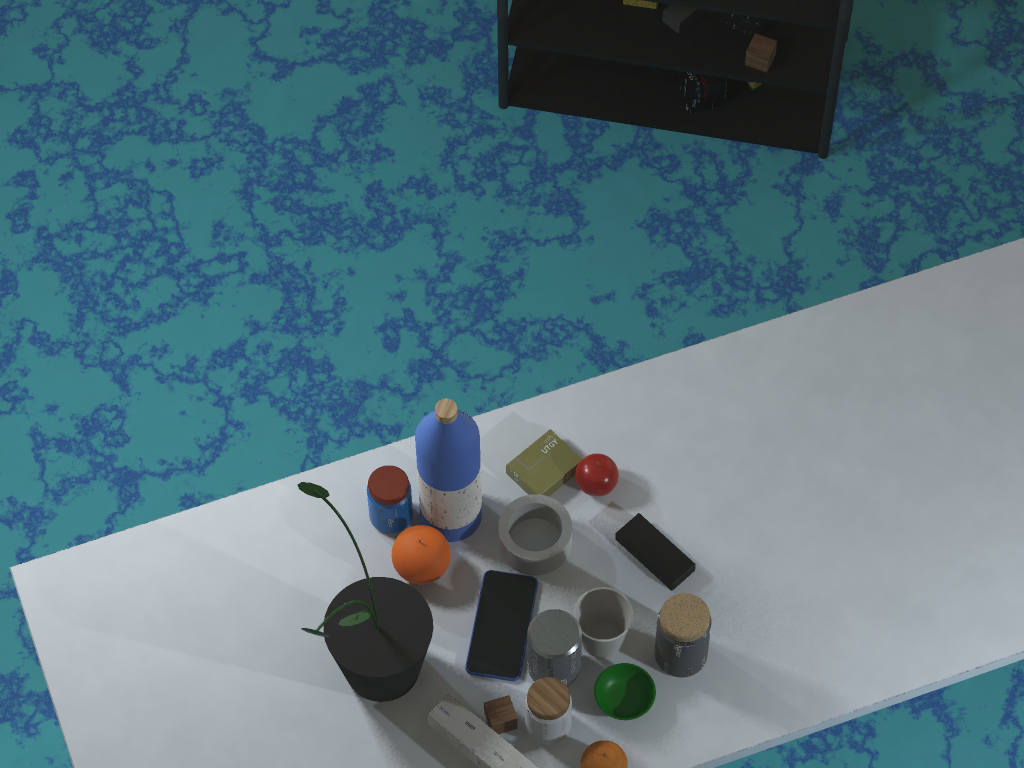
Am I right that the box seen at (544,465) is closer to the camera than the point at (355,45), or not? Yes or no? yes
Say the depth of the jar seen at (389,499). Give it in m. Round it. Answer in a sentence. Its depth is about 4.2 metres.
quick q: the point at (345,446) under 3 metres from the cam? Yes or no? no
Quick one: depth of the can seen at (554,646), in m? Round it. Tell me briefly. Looks like 4.1 metres.
Estimate depth: the point at (532,729). Give it in m. Round it. Tell me briefly. About 4.1 metres from the camera.
Determine whether the point at (596,643) is positioned at a distance of less than 2 metres from the camera. Yes or no? no
